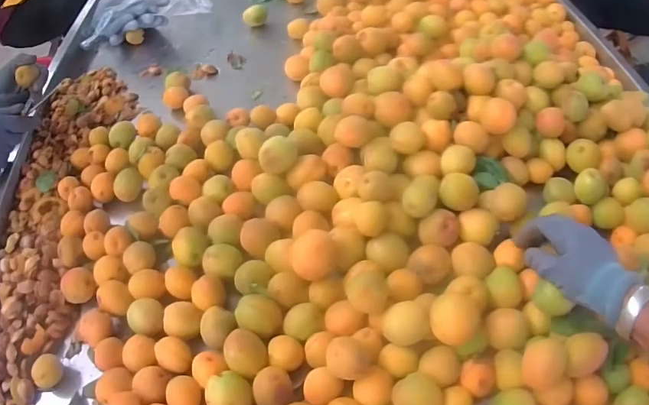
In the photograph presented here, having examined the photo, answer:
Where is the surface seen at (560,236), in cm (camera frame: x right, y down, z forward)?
(21.9, 2.6, 39.9)

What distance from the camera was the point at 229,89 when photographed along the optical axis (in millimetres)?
745

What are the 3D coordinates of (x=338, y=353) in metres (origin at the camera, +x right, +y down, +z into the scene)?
(0.011, 0.131, 0.396)

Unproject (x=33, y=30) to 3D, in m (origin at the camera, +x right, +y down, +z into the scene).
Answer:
(-0.933, -0.591, 1.227)

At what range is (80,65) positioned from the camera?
84.7 cm

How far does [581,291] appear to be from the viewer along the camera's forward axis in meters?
0.36

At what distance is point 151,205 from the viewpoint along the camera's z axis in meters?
0.55

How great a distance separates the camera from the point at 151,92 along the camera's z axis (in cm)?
77.3

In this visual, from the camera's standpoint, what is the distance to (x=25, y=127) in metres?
0.60

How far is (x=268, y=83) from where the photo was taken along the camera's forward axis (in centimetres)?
77.3

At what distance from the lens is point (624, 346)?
398 millimetres

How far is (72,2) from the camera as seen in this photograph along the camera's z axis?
1113mm
